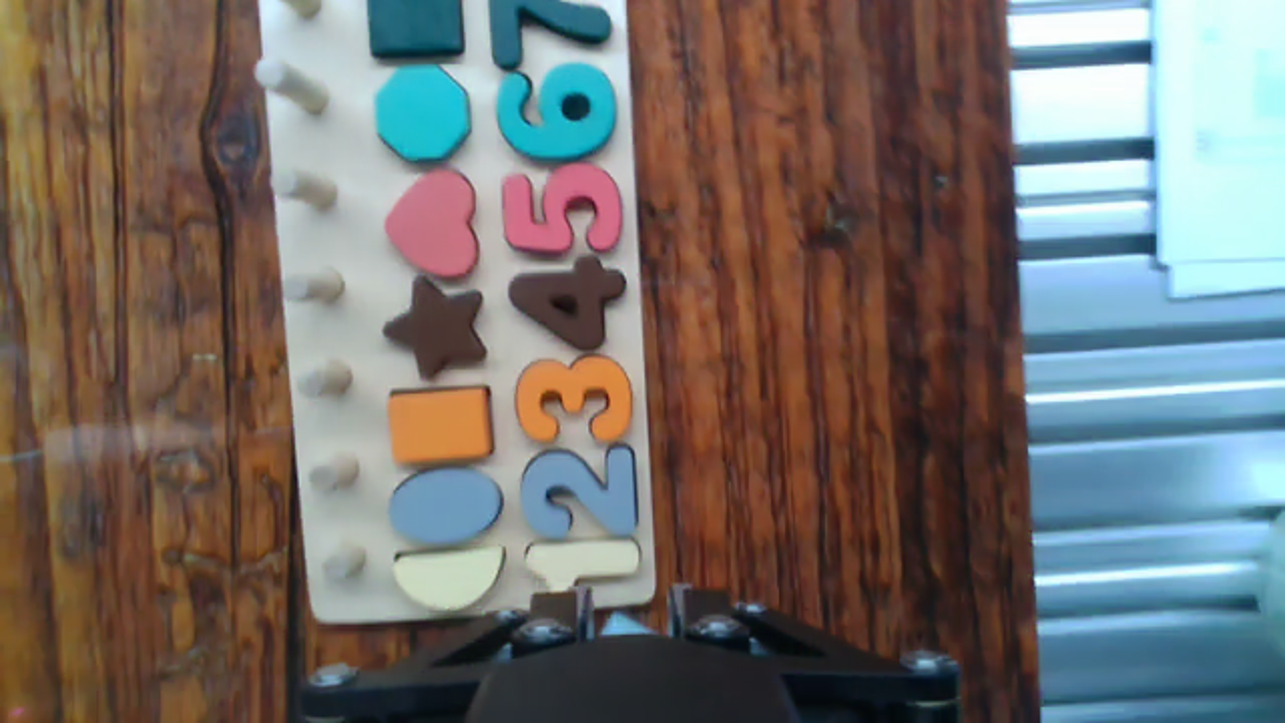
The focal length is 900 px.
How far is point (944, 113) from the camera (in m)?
0.37
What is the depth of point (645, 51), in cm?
36.9
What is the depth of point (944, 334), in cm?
37.9
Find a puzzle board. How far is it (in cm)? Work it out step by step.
Position in the image: (448, 458)
Edge pixels: (286, 313), (639, 294)
Size in pixels = √((639 − 286)² + (313 − 294)²) = 354 px
True size ≈ 14.2 cm
Distance = focal length × true size / size in pixels = 900 × 14.2 / 354 = 36.1 cm
